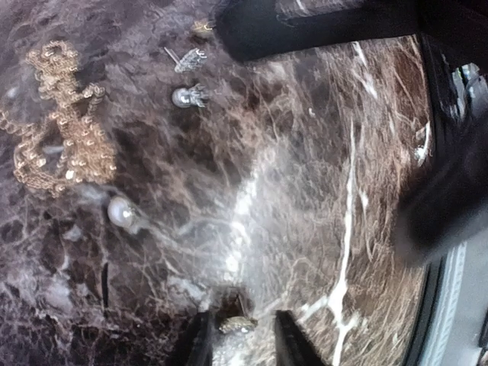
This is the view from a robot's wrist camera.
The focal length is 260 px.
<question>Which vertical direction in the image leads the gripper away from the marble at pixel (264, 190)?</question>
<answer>down</answer>
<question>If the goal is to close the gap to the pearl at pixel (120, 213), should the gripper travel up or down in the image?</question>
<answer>up</answer>
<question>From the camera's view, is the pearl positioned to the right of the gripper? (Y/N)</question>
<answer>N.</answer>
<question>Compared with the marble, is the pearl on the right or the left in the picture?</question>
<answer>left</answer>
